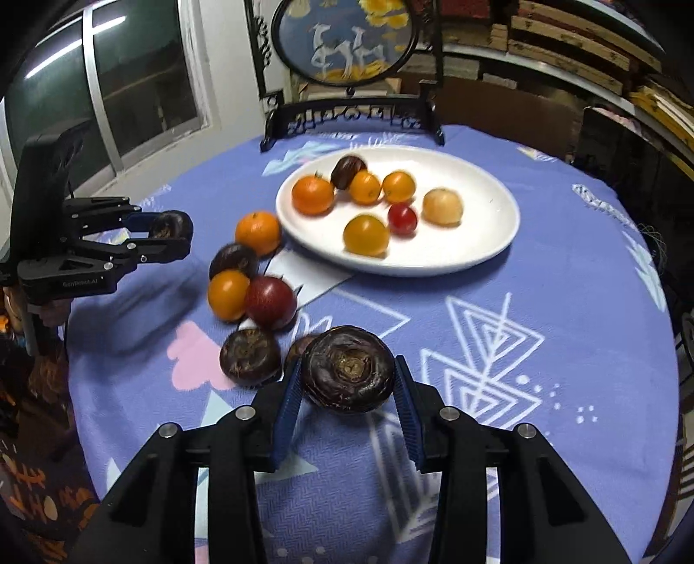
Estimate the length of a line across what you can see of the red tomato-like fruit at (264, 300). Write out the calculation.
Physical span ≈ 3.7 cm
Edge pixels: (245, 296), (296, 309)
Span in pixels = √((296 − 245)² + (309 − 296)²) = 53 px
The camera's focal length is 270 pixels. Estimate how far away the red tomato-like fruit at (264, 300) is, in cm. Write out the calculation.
Depth = focal length × physical span ÷ span in pixels = 270 × 3.7 ÷ 53 = 18.8 cm
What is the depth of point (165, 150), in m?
0.951
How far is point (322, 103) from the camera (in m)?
0.476
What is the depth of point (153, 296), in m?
0.225
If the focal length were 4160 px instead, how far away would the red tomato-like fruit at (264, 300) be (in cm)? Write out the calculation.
Depth = focal length × physical span ÷ span in pixels = 4160 × 3.7 ÷ 53 = 290.4 cm
